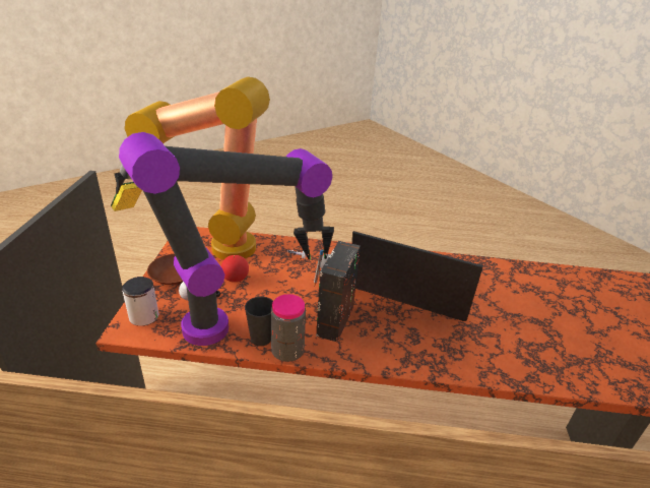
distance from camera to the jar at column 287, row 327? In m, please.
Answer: It's 1.09 m away.
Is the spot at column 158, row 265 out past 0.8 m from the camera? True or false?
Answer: true
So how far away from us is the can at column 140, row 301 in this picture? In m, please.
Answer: The camera is 1.18 m from the can at column 140, row 301.
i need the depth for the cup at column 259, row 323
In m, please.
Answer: 1.14 m.
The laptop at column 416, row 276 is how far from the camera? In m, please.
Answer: The camera is 1.27 m from the laptop at column 416, row 276.
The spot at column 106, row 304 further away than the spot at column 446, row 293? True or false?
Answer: true
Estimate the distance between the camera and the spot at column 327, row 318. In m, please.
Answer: It's about 1.19 m away.
